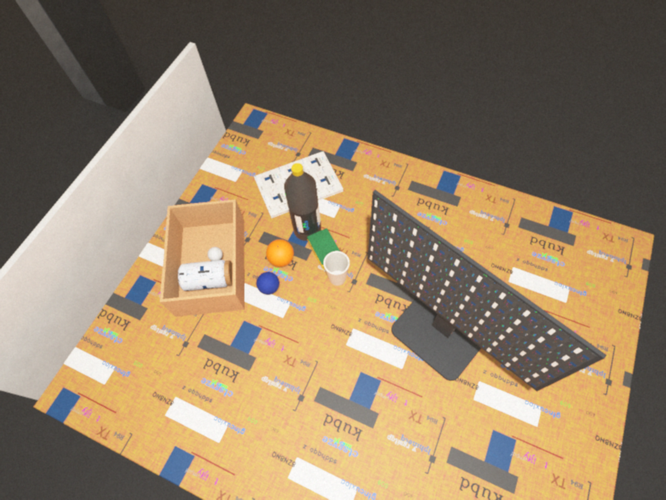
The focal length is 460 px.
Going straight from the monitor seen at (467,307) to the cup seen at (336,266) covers 0.44 metres.
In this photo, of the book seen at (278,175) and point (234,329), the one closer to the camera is point (234,329).
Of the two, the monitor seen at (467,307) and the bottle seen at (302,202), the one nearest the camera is the monitor.
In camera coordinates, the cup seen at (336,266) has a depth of 1.34 metres.
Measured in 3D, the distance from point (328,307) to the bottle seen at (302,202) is 0.31 metres.
